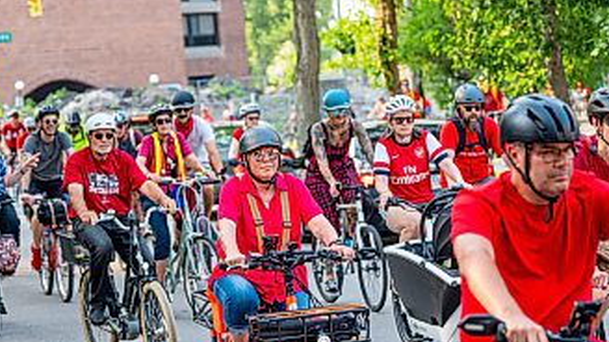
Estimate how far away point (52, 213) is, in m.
18.44
